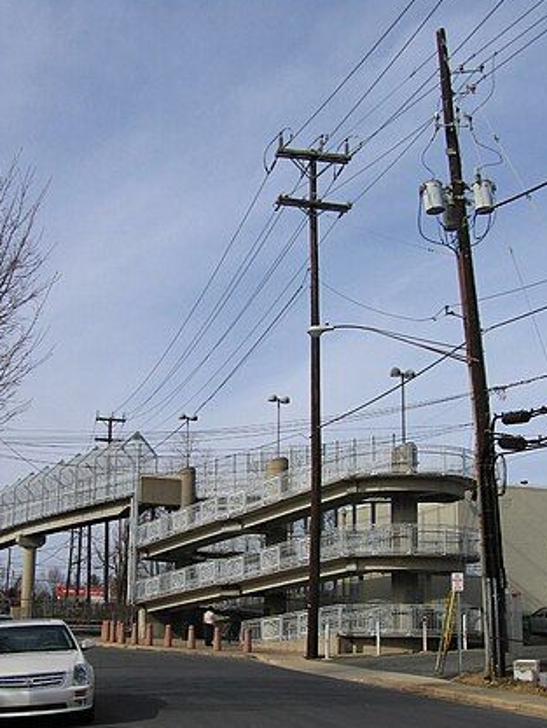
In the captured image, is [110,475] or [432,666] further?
[110,475]

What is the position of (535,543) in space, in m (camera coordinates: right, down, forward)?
(13.32, 9.17, 56.23)

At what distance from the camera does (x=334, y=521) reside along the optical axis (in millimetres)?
57509

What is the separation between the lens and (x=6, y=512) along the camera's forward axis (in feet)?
248

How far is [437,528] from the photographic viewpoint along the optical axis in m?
41.7

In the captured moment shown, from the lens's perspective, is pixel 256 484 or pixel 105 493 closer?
pixel 256 484

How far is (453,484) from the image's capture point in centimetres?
4171

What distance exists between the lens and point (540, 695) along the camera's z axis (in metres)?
21.2

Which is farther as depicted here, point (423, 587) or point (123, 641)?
point (123, 641)

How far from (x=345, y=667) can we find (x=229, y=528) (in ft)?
66.8

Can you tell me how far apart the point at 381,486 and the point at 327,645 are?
263 inches

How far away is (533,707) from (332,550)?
72.3 feet

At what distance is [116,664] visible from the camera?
93.4 feet

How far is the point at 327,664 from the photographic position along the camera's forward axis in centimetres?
3221

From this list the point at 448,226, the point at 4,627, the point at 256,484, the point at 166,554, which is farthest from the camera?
the point at 166,554

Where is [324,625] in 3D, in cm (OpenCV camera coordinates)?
(187, 969, 4048)

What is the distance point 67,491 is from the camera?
220 feet

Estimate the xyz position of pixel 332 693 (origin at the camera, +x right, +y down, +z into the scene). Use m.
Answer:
(1.14, 6.31, 20.88)

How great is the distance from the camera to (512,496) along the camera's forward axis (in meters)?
56.0

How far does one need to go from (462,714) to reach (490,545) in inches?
271

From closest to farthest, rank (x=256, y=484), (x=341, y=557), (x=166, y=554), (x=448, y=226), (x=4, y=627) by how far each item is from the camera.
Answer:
1. (x=4, y=627)
2. (x=448, y=226)
3. (x=341, y=557)
4. (x=256, y=484)
5. (x=166, y=554)

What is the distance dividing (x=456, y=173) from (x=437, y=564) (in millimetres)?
18703

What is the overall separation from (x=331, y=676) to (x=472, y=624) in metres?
13.0
